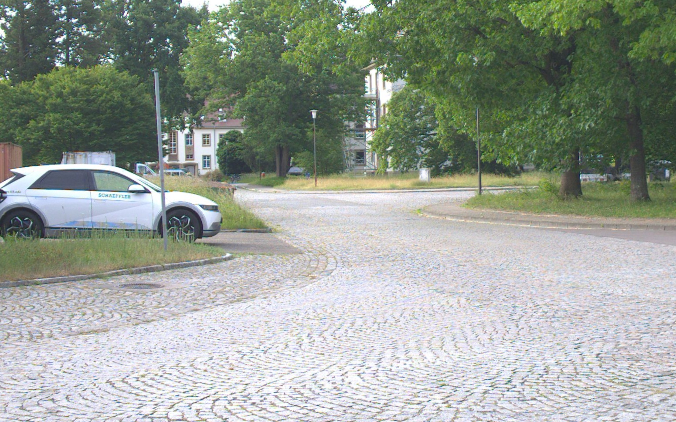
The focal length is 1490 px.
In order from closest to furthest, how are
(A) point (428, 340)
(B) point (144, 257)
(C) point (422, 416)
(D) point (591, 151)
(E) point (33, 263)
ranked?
(C) point (422, 416)
(A) point (428, 340)
(E) point (33, 263)
(B) point (144, 257)
(D) point (591, 151)

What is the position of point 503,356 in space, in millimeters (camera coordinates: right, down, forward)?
(1288, 1127, 11660)

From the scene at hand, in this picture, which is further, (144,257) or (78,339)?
(144,257)

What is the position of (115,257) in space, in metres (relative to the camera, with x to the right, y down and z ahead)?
(-3.36, 0.70, 22.56)

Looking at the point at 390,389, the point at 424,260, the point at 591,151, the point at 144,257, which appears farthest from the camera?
the point at 591,151

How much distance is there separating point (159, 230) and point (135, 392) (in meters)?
18.8

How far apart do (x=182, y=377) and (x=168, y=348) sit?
7.23ft

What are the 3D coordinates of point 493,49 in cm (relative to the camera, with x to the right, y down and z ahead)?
(411, -423, 3941)

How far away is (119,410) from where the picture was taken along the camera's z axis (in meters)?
9.37

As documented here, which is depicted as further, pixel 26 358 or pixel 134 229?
pixel 134 229

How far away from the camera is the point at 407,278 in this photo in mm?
20789

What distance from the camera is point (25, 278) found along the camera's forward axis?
20.5 metres

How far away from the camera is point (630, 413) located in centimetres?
911

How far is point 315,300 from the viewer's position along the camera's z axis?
17862 millimetres

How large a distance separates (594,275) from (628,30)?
20.9 meters

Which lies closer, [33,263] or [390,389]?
[390,389]

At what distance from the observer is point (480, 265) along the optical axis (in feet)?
75.3

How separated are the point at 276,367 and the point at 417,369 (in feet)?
3.54

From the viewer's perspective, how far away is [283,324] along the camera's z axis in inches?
578

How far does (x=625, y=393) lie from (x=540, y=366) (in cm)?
124

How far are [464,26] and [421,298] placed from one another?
76.8 ft

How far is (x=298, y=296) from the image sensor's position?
19105mm

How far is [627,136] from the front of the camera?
129ft
